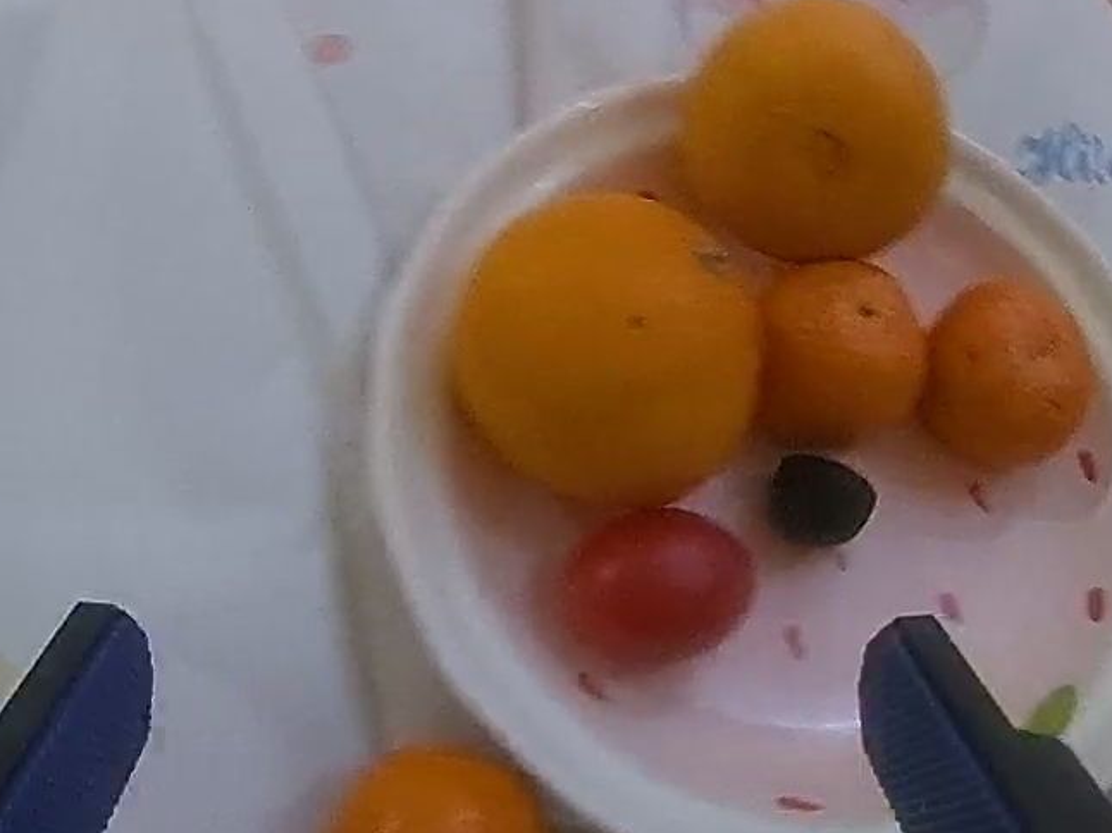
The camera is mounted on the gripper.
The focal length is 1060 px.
Suppose a robot must pull the pink strawberry-print plate seen at 1064,572, not push it, so it ends up further off-centre in the image. Which side of the pink strawberry-print plate seen at 1064,572 should the gripper hold, right or left?
right
At the same range, which of the red tomato seen at 653,587 or the orange seen at 605,346 would return fewer points to a depth camera?
the red tomato
Cutting away the image from the bottom up, is the red tomato seen at 653,587 gone before the orange seen at 605,346?
yes
